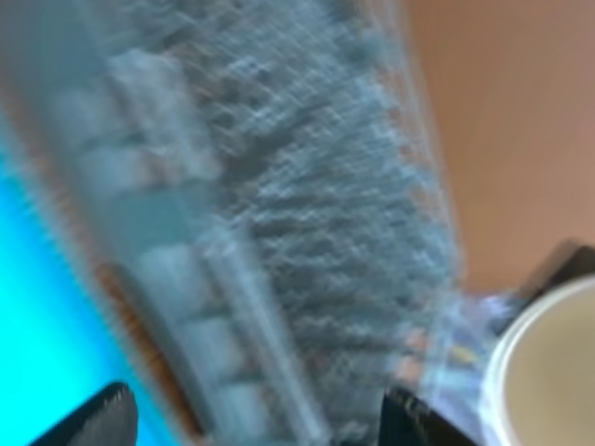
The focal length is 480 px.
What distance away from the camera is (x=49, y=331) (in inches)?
10.21

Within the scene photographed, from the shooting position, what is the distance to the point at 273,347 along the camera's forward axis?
27.8 centimetres

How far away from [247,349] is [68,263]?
11.9cm

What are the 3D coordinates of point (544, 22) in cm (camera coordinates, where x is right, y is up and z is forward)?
(35.8, 29.2, 73.3)

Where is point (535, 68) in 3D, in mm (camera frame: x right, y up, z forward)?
(359, 234, 761)

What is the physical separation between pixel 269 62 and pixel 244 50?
4.1 centimetres

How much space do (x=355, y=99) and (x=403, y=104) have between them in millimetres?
90

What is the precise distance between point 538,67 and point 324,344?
554 millimetres

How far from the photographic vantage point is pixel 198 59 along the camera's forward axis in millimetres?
398

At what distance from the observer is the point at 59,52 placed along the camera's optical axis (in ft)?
0.727

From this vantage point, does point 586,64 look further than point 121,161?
Yes

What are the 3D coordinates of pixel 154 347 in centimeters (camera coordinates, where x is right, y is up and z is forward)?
(-9.9, -8.6, 32.3)

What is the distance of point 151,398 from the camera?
1.029 ft

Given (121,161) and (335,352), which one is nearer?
(121,161)

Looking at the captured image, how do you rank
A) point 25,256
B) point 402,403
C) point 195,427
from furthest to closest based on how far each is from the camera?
point 195,427 → point 25,256 → point 402,403

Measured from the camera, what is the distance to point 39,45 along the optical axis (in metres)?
0.223

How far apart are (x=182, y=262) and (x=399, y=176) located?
1.640 feet

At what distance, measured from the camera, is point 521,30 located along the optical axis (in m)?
0.745

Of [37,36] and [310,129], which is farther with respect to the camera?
[310,129]

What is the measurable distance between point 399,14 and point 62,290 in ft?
2.324

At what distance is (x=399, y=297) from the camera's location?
2.158 feet

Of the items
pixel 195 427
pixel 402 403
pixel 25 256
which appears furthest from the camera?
pixel 195 427

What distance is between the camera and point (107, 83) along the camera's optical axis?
0.223 metres
